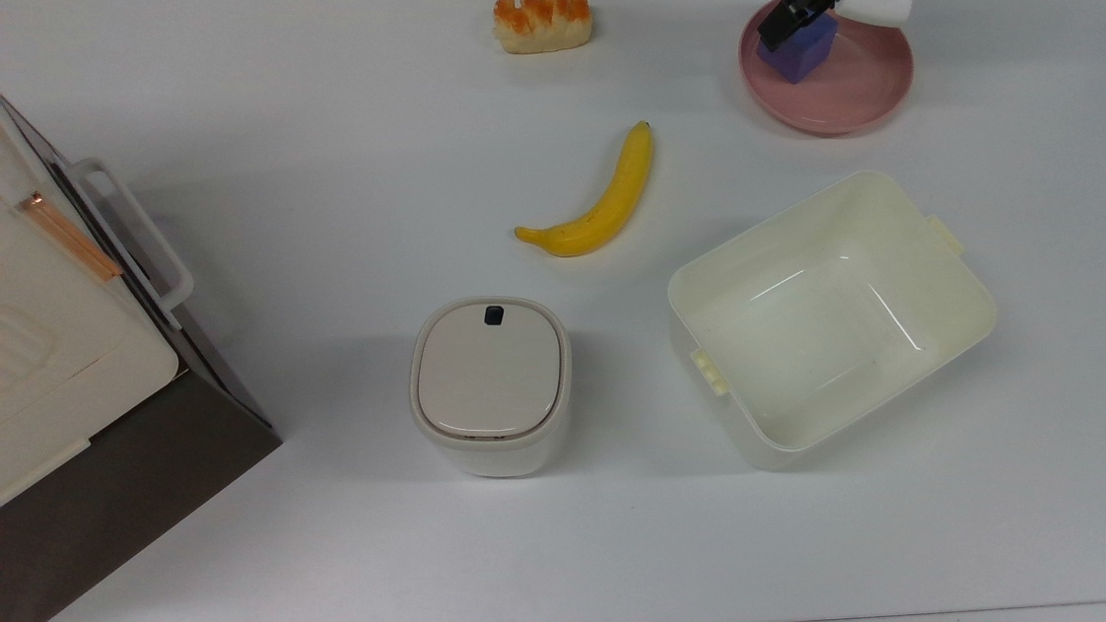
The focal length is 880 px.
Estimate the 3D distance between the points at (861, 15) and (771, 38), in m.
0.143
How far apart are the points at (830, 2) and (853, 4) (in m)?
0.120
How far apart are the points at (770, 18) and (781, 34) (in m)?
0.019
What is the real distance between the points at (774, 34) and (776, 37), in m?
0.010
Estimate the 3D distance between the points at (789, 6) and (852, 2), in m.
0.102
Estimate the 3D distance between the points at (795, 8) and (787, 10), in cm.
0.9
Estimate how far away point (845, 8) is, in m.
0.773
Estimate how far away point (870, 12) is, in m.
0.773
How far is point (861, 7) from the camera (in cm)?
77.1
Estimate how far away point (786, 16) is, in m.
0.867
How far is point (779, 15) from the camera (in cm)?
87.4
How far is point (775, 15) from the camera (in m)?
0.878
